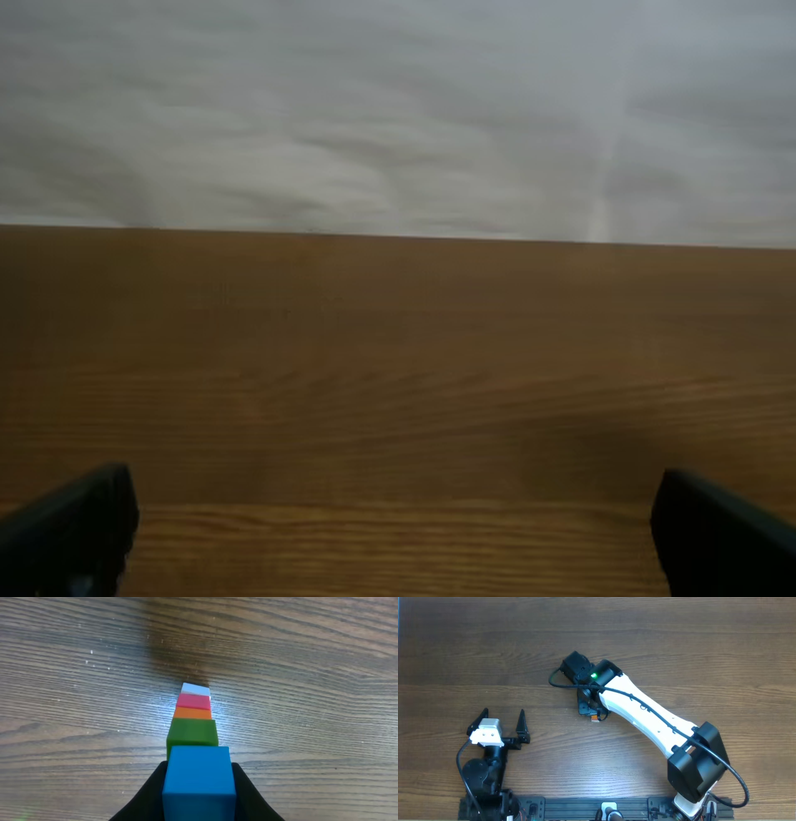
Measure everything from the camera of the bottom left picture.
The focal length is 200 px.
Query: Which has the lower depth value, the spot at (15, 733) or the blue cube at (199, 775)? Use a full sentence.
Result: Comparing how far the spot at (15, 733) and the blue cube at (199, 775) are from the camera, the nearer is the blue cube at (199, 775).
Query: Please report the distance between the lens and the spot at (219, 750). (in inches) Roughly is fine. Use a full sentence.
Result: The distance between the lens and the spot at (219, 750) is 3 in.
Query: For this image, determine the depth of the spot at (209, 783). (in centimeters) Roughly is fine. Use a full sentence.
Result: The spot at (209, 783) appears at a camera distance of 8 cm.
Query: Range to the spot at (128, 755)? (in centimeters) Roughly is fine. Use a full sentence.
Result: From the lens, the spot at (128, 755) is about 22 cm away.
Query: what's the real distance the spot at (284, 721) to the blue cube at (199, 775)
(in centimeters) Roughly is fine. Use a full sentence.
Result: A string stretched from the spot at (284, 721) to the blue cube at (199, 775) would measure 16 cm.
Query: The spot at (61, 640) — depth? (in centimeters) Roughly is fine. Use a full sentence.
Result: From the lens, the spot at (61, 640) is about 18 cm away.
